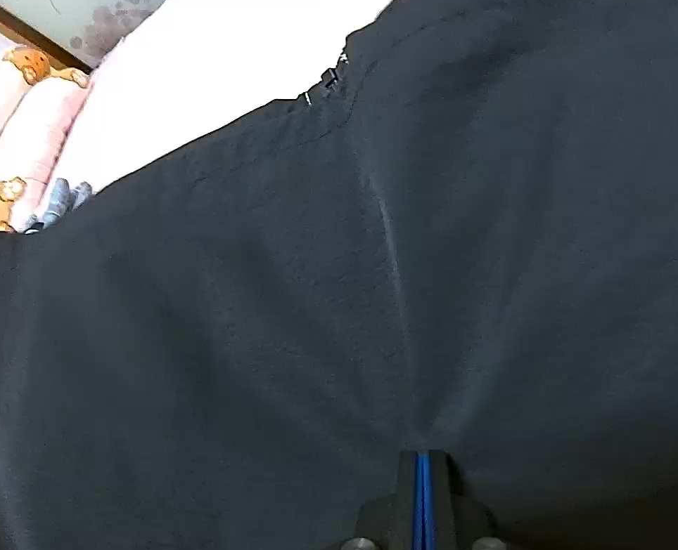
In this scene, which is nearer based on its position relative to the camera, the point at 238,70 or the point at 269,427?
the point at 269,427

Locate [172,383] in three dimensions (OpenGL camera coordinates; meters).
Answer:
(-0.075, -0.044, -0.176)

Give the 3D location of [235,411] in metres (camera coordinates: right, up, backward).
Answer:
(-0.042, -0.051, -0.158)

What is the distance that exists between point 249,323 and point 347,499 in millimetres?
79

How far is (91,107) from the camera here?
89.5 cm

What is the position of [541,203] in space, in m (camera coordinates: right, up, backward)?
(0.064, 0.025, -0.127)

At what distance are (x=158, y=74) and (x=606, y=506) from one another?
26.69 inches

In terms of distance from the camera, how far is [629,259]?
0.106m

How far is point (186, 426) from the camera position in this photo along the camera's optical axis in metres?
0.166

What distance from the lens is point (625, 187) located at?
112mm

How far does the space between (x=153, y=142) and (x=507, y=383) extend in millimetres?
396

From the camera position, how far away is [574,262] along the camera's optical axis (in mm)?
115

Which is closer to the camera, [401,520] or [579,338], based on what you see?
[401,520]

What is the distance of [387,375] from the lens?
0.137m

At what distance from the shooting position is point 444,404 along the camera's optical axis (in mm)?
124

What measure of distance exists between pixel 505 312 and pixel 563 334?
0.019m

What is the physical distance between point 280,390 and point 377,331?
0.139 feet

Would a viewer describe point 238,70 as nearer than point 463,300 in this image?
No

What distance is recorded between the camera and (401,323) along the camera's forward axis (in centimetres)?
14.1

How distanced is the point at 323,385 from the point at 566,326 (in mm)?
83

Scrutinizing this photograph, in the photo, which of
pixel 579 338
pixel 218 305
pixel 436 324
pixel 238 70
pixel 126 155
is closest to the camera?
pixel 579 338

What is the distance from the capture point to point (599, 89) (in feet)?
0.414

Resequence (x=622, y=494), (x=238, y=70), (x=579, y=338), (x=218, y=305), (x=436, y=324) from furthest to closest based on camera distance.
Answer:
(x=238, y=70) → (x=218, y=305) → (x=436, y=324) → (x=579, y=338) → (x=622, y=494)
